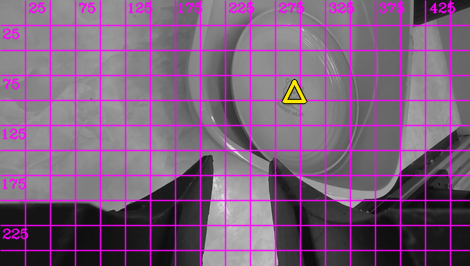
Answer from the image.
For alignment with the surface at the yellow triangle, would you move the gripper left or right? Right
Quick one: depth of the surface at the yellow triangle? 30.0 cm
